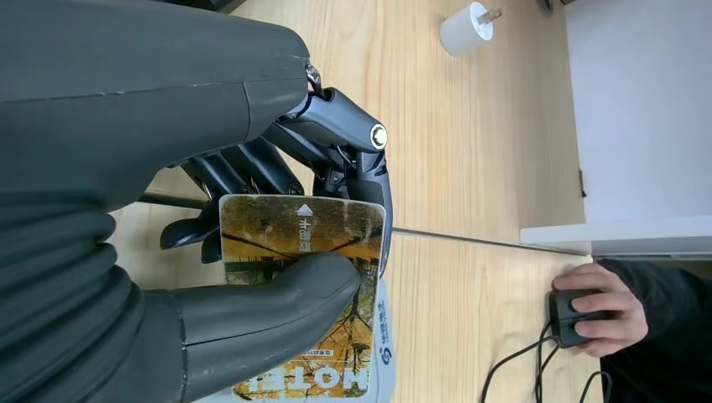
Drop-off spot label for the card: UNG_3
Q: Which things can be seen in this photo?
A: There is a black robotic hand, a picture card, a pale card-like item under it, a white cylinder, some black cables, and a person's hand on a dark device, all at a wooden table.
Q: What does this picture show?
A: A black robotic hand grips a card with a picture of trees over a light wooden table while a person's hand rests on a dark device at the right.
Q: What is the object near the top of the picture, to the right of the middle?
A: A white cylinder with a small metal tip
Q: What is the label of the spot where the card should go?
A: The card should go to the spot labelled UNG_3.
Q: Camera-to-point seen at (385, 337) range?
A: Close to 0.22 m.
